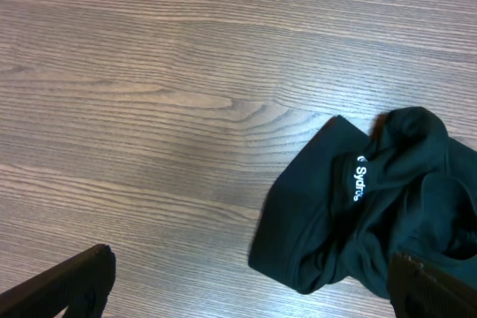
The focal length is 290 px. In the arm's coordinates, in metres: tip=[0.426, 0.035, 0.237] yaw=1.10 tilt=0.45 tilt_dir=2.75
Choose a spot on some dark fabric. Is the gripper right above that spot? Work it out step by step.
Dark fabric: pixel (402, 193)
Spot straight below the gripper: (260, 186)
Gap right in the image ≈ 0.144 m
Gap up in the image ≈ -0.001 m
Image right, in the arm's axes = (cos(yaw), sin(yaw)) = (cos(1.10), sin(1.10)) = (0.454, 0.891)
Image up, in the arm's axes = (-sin(yaw), cos(yaw)) = (-0.891, 0.454)
Move = gap right · image right + gap up · image up = 0.144 · (0.454, 0.891) + (-0.001) · (-0.891, 0.454) = (0.066, 0.128) m
New position = tip + move = (0.426, 0.035) + (0.066, 0.128) = (0.492, 0.163) m
Distance to move = √(0.066² + 0.128²) = 0.144 m
Lined up (within 0.02 m)? 0.144 ≥ 0.02, so no
